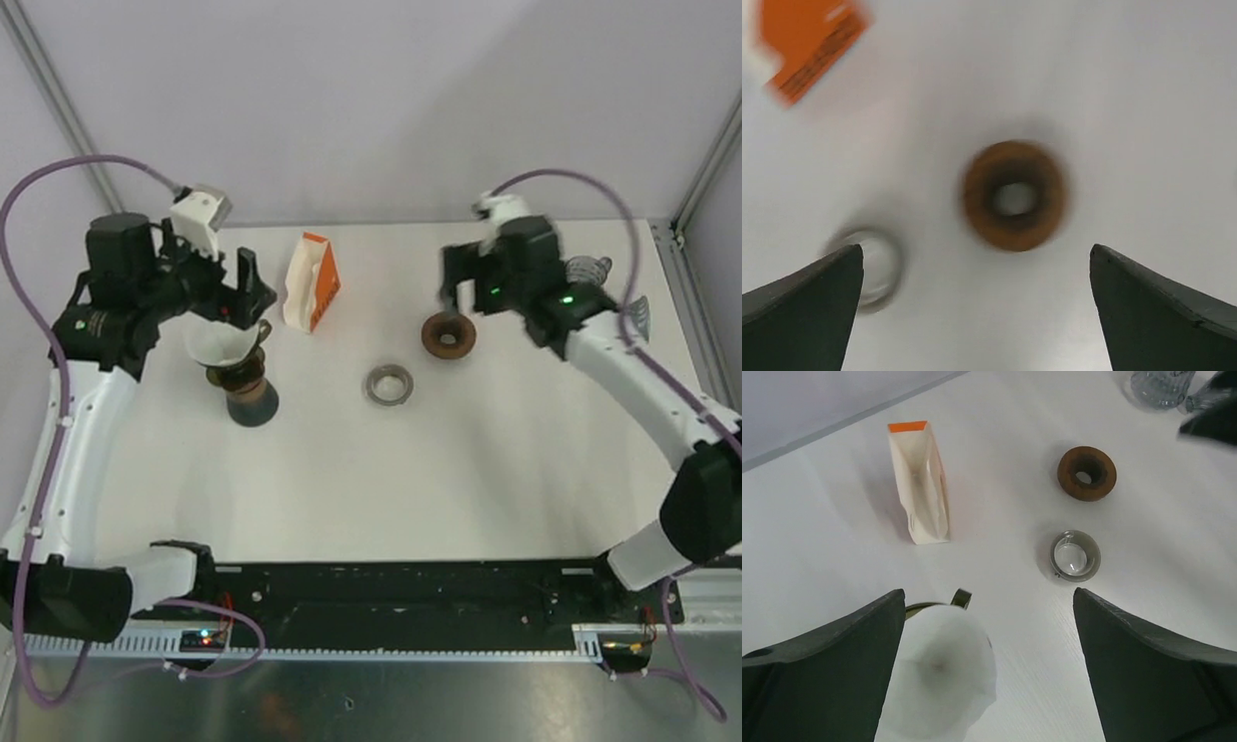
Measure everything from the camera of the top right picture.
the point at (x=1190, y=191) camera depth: 0.353 meters.
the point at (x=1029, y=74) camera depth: 0.393 meters.
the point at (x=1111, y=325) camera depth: 0.125 meters.
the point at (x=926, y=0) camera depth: 0.423 meters.
